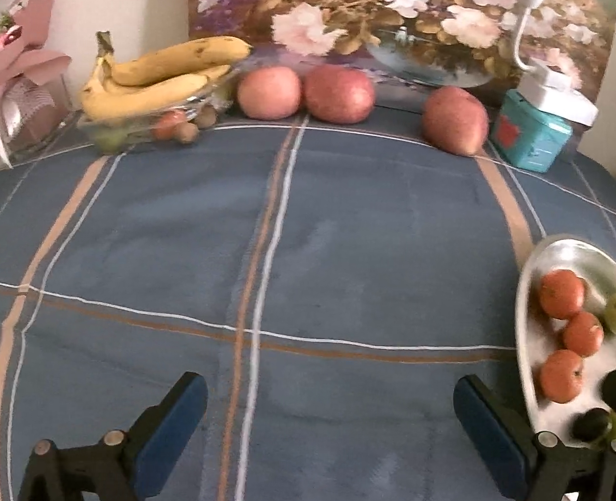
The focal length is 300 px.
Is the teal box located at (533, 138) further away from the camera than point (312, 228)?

Yes.

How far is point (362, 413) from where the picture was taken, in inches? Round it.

It's about 5 inches away.

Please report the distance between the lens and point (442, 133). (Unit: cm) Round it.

Close to 26 centimetres.

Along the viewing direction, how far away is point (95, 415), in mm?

It's about 123 millimetres away.

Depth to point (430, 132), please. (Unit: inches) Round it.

11 inches from the camera.

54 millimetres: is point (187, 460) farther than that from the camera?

Yes.

